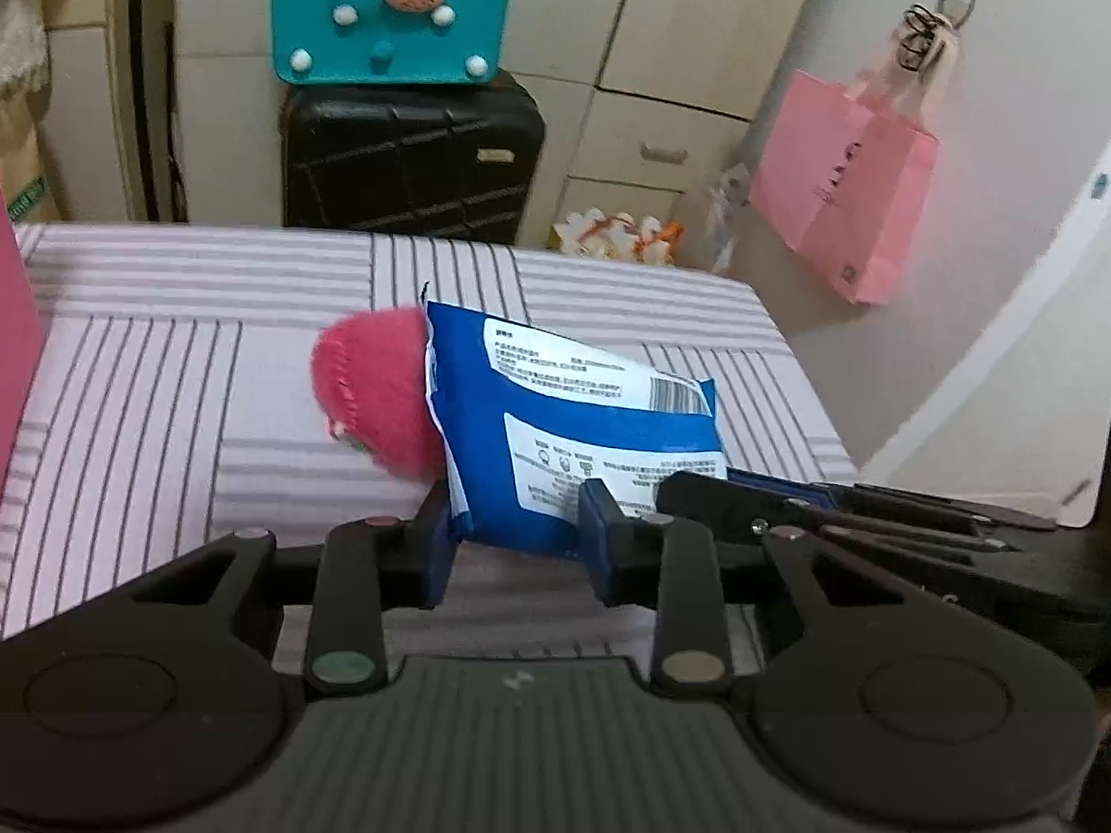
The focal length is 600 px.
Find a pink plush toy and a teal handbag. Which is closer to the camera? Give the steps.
Pink plush toy: at (381, 406), depth ≈ 18.9 cm
Teal handbag: at (389, 21), depth ≈ 63.9 cm
Compare the depths: 18.9 < 63.9
Answer: pink plush toy
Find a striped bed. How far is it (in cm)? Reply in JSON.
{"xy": [150, 382], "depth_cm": 19.7}
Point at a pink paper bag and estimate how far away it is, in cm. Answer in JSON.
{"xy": [842, 197], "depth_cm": 73.7}
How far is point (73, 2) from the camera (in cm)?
68.1
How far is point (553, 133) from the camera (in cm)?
100.5
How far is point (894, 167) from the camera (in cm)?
63.5
